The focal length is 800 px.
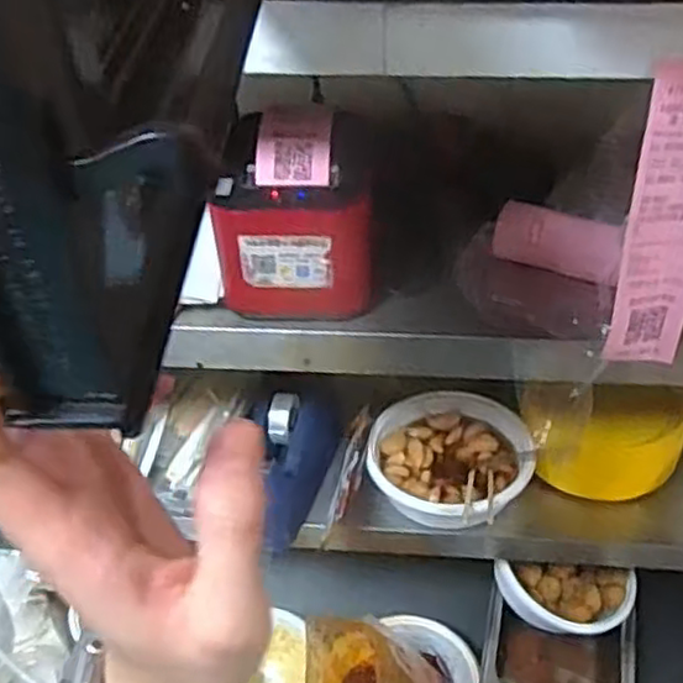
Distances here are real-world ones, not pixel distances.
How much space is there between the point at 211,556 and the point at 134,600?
25 mm

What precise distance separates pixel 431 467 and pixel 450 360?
0.177 meters

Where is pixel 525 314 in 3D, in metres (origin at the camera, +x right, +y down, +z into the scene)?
(0.147, -0.020, 0.647)

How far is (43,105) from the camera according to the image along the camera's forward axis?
16.3 centimetres

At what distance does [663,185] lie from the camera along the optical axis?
20.69 inches

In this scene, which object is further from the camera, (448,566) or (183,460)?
(448,566)

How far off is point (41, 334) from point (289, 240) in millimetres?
440

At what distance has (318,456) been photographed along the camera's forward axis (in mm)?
819

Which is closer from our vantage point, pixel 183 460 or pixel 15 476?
pixel 15 476

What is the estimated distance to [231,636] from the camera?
8.89 inches

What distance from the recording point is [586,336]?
625mm

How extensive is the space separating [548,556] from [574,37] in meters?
0.571

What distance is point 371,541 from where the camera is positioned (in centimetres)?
80.1

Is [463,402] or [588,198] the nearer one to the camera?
[588,198]

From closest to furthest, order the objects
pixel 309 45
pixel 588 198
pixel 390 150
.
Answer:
1. pixel 309 45
2. pixel 588 198
3. pixel 390 150

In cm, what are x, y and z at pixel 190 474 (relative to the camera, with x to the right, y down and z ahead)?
(-16.2, 14.4, 85.6)

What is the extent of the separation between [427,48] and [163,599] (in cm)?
38.6

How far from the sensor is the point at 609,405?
81.1 cm

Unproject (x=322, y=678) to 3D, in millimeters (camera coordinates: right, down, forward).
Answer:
(-20, 357, 810)

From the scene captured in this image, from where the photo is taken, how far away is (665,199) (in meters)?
0.529

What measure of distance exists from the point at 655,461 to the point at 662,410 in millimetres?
53

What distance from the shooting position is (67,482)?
236 millimetres

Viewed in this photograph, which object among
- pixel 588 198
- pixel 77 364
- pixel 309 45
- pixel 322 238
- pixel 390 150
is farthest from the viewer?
pixel 390 150
